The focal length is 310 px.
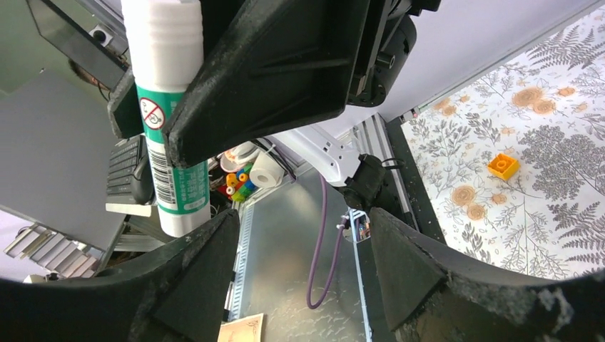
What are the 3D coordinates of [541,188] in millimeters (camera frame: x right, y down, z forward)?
(350, 21, 452)

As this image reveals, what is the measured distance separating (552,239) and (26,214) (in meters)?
2.265

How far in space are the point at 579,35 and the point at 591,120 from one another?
0.678 feet

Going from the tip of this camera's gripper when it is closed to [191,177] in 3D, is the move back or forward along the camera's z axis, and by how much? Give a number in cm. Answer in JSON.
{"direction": "back", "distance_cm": 4.4}

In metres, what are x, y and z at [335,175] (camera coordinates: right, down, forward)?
(0.050, 0.002, 0.511)

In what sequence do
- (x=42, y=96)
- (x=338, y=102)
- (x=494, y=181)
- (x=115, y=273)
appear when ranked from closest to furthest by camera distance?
1. (x=115, y=273)
2. (x=338, y=102)
3. (x=494, y=181)
4. (x=42, y=96)

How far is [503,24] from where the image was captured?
0.669m

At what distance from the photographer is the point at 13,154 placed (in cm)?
175.9

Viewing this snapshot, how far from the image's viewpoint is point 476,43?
0.697 meters

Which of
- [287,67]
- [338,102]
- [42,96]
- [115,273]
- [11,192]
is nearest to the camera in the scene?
[115,273]

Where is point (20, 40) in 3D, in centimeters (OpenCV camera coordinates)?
(-206.7, -97.5, 221.9)

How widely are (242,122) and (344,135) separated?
0.779m

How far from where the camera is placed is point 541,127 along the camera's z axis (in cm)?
50.4

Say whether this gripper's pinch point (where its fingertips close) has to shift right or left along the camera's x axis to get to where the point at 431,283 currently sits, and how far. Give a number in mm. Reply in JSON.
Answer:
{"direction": "right", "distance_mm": 32}

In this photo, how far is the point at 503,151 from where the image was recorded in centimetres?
52.6

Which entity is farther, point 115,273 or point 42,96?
point 42,96

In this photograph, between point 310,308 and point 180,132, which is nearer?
point 180,132

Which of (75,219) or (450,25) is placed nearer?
(450,25)

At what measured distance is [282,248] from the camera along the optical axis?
2.533ft

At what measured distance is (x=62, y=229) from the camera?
69.89 inches

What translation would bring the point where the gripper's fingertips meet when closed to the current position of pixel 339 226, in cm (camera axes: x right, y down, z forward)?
(7.6, 9.6, 52.3)

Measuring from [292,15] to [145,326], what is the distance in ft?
0.323

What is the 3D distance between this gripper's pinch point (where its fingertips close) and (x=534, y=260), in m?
0.415

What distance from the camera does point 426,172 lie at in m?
0.612

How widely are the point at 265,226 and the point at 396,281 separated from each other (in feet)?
2.582

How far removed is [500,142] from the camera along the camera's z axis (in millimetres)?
539

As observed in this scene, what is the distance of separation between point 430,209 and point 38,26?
868 millimetres
